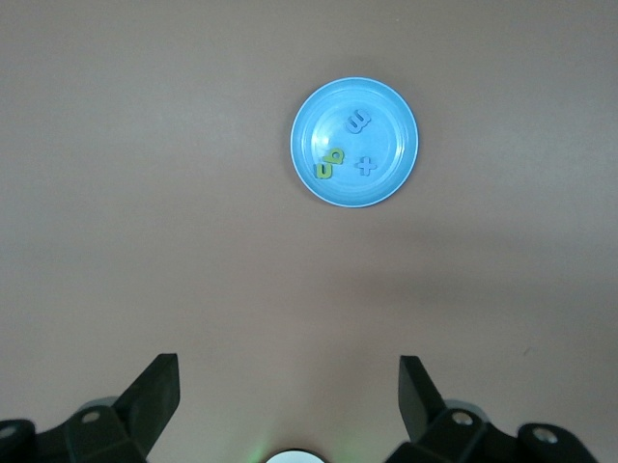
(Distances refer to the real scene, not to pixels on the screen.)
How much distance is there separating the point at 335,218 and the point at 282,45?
28.7 cm

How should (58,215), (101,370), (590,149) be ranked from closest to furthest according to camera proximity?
(590,149), (58,215), (101,370)

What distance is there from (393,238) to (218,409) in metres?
0.452

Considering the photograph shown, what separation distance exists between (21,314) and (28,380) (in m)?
0.130

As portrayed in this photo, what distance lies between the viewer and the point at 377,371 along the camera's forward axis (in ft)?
2.209

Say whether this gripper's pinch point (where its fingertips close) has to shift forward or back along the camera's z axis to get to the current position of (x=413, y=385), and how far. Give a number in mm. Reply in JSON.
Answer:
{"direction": "back", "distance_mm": 37}

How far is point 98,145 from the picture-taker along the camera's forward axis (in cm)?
62.2

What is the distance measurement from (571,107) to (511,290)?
0.311 metres

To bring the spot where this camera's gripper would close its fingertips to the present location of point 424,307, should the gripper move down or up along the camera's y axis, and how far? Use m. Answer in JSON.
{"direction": "down", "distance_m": 0.062}

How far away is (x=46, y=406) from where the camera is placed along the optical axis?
0.708 m

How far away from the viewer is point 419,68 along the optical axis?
23.06 inches

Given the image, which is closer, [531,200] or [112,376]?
[531,200]

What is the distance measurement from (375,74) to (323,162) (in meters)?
0.160

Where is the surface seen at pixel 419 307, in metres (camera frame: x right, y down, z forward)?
(0.187, 0.125, 0.651)

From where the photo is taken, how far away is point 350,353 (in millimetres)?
670

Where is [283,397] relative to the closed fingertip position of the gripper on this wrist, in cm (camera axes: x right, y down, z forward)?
(-4.3, 23.8, 52.4)

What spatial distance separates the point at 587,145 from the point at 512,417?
1.611 ft

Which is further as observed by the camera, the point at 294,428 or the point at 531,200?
the point at 294,428

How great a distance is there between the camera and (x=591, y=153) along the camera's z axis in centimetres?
59.9

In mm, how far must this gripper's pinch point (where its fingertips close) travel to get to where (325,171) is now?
478

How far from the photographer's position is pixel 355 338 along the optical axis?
2.179ft

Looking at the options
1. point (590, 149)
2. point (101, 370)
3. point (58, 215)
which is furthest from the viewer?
point (101, 370)

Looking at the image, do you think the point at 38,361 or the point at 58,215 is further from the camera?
the point at 38,361

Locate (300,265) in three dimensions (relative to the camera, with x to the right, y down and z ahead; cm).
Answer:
(-1.9, 5.2, 64.6)

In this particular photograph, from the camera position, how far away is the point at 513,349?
65.8 centimetres

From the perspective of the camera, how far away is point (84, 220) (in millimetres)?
644

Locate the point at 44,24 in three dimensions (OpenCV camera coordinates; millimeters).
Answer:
(-425, -336, 592)
